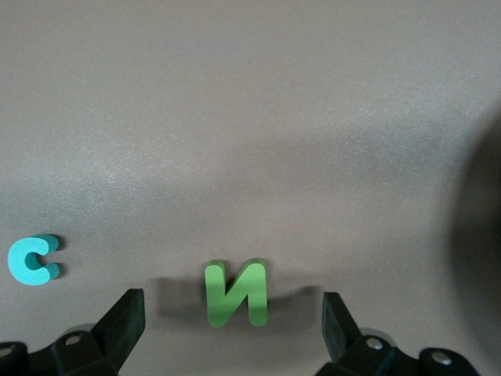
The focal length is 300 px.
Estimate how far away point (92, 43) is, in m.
0.15
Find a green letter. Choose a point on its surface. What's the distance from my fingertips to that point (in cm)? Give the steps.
Where the fingertips would meet: at (233, 306), depth ≈ 16.4 cm
Green letter: at (249, 285), depth ≈ 14.7 cm
Forward = object depth − fingertip depth = 14.7 − 16.4 = -1.7 cm
Right of the fingertips ≈ 0.9 cm
Down from the fingertips ≈ -1.7 cm
Straight-line distance = √(forward² + right² + down²) = √((-1.7)² + 0.9² + (-1.7)²) = 2.6 cm
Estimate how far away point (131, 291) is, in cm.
14.4
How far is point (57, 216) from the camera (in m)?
0.16
